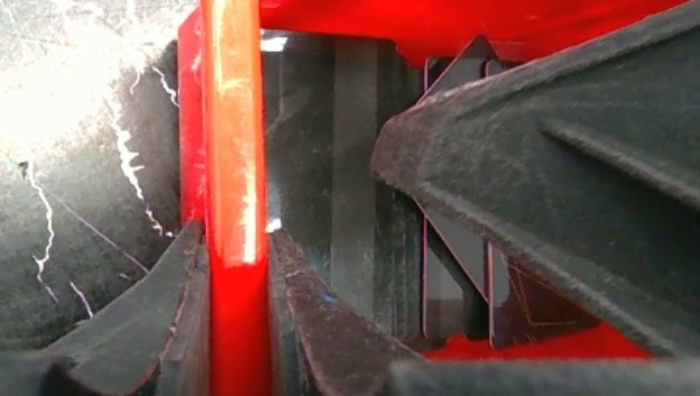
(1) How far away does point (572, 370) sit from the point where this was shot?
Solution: 3.6 cm
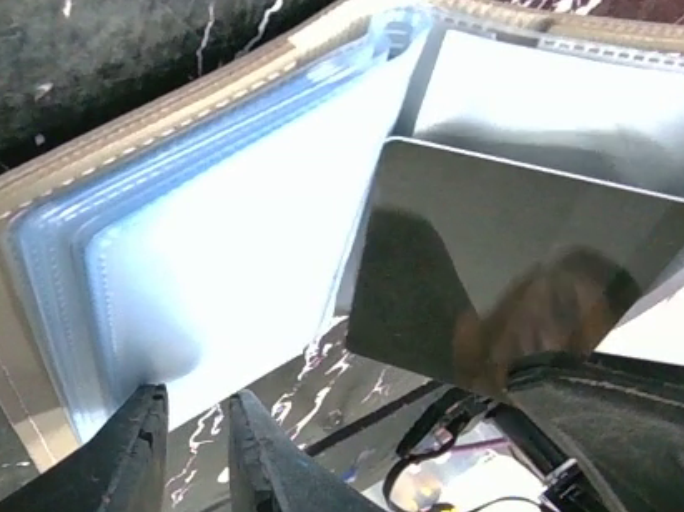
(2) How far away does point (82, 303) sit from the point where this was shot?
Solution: 10.8 cm
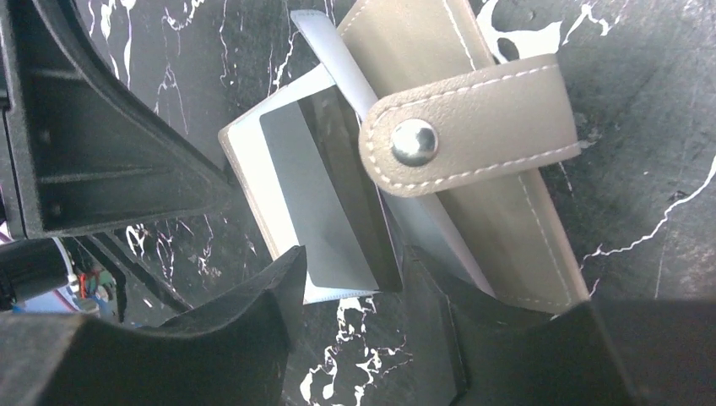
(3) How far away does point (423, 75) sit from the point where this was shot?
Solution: 12.3 cm
